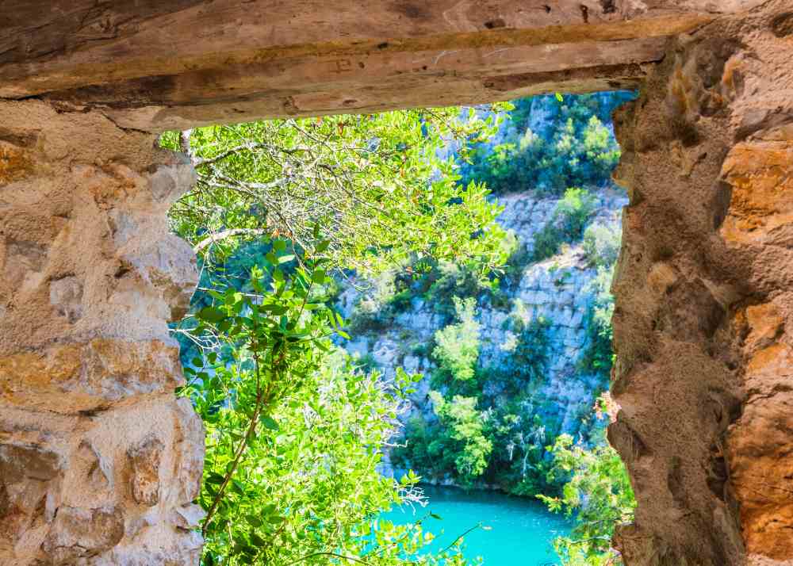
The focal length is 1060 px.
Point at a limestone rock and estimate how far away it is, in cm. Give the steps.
Position in the image: (82, 533)
Opposite edges: (42, 548), (123, 518)
Apparent span = sqrt((123 - 42)^2 + (548 - 518)^2) = 86 px
True span ≈ 18.0 cm
Distance from the camera = focal length * true span / apparent span = 1060 * 18.0 / 86 = 221.9 cm
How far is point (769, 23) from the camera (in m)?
2.12
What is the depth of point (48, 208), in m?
2.21
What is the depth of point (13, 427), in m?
2.20
